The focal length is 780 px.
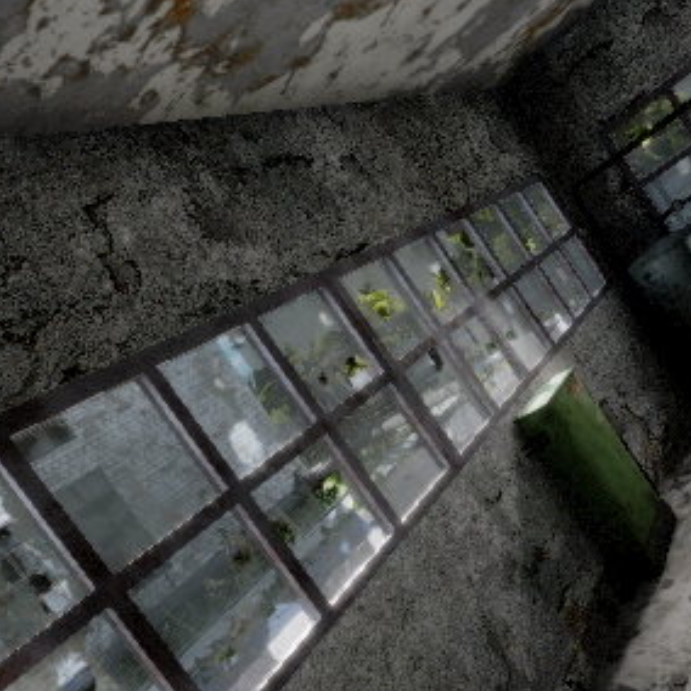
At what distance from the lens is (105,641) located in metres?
29.1

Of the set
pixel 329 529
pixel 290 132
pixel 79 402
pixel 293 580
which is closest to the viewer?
pixel 79 402

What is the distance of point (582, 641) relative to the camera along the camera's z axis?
7850mm

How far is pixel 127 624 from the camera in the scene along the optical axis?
4662mm

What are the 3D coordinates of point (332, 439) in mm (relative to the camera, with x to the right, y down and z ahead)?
(-102, 853, 6826)

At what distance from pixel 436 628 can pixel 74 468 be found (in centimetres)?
2839

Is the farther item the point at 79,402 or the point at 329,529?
the point at 329,529

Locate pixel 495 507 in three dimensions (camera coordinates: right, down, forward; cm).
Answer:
(159, 173, 798)

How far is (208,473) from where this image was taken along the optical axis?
5.79 m

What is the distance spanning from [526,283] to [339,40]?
43.9 m

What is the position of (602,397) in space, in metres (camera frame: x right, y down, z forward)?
(3.89, 0.83, 11.48)

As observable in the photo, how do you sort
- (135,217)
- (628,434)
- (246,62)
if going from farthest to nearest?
(628,434) → (246,62) → (135,217)

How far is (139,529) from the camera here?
32797 millimetres

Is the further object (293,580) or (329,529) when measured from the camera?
(329,529)

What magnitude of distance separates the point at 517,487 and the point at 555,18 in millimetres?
8572

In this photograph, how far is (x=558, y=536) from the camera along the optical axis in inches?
338

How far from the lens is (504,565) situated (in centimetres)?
758

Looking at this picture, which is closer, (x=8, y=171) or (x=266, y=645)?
(x=8, y=171)

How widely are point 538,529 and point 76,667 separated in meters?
24.8

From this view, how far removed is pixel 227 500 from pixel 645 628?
5.06 m

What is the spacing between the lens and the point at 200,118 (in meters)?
7.86

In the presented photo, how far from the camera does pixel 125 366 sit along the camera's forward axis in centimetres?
570

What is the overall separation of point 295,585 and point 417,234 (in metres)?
5.43
